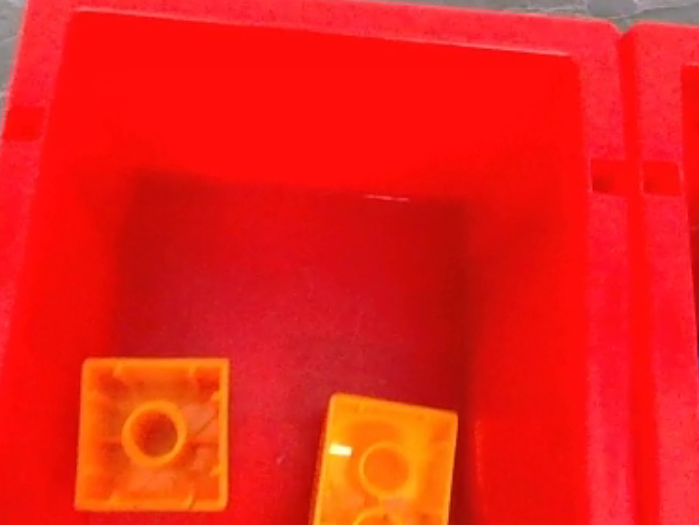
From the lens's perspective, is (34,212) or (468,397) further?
(468,397)

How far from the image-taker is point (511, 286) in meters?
0.177

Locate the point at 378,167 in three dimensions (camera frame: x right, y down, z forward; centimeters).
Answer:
(0.7, -2.5, 20.0)

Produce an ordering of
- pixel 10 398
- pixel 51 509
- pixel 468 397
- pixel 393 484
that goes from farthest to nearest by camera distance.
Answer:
1. pixel 468 397
2. pixel 393 484
3. pixel 51 509
4. pixel 10 398

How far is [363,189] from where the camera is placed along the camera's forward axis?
214mm

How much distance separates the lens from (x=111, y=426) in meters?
0.156

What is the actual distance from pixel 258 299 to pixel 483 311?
0.200 ft

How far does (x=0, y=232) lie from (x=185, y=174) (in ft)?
0.284

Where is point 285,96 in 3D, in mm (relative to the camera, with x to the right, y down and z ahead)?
(-15, -37, 167)

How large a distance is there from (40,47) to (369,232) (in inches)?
4.18

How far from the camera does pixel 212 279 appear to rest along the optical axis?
20.6 centimetres

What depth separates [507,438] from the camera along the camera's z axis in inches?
6.62

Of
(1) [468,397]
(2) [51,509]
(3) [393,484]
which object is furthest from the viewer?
(1) [468,397]

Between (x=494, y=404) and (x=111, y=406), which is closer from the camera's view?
(x=111, y=406)

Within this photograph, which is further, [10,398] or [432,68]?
[432,68]

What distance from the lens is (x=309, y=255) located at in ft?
0.694

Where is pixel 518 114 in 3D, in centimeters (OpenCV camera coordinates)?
(3.7, -3.2, 17.0)

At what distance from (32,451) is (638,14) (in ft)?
0.754

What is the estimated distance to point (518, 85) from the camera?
0.527 ft

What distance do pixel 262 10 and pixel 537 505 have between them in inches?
4.42

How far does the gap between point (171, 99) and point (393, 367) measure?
0.305ft

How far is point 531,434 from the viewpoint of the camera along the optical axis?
15.5 centimetres

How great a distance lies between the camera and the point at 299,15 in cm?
14.8
